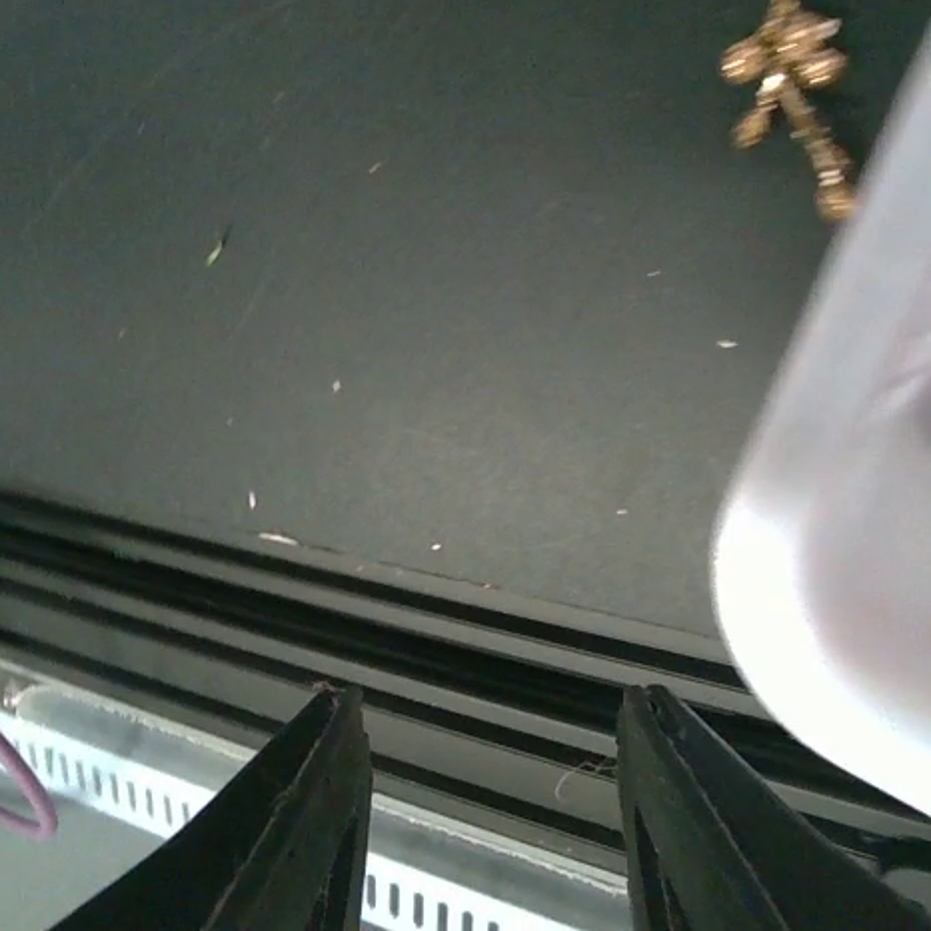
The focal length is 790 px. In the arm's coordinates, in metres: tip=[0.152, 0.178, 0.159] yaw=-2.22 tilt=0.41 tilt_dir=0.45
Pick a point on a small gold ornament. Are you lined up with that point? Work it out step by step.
Small gold ornament: at (792, 72)
Spot straight below the gripper: (676, 434)
Error right in the picture ≈ 0.024 m
Error up in the picture ≈ 0.096 m
Picture right, in the arm's axes = (cos(yaw), sin(yaw)) = (cos(-2.22), sin(-2.22)) = (-0.605, -0.797)
Picture up, in the arm's axes = (-sin(yaw), cos(yaw)) = (0.797, -0.605)
Move = error right · picture right + error up · picture up = 0.024 · (-0.605, -0.797) + 0.096 · (0.797, -0.605) = (0.062, -0.077) m
Goal = tip + move = (0.152, 0.178) + (0.062, -0.077) = (0.214, 0.101) m
Distance to move = √(0.062² + (-0.077)²) = 0.099 m
Lined up (within 0.02 m)? 0.099 ≥ 0.02, so no
